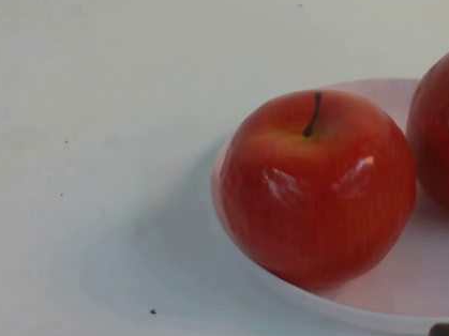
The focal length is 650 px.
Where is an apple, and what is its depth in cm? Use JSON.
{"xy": [317, 179], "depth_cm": 23.7}
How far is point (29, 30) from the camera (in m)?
0.514
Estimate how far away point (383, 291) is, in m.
0.285
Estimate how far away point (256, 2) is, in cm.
52.1
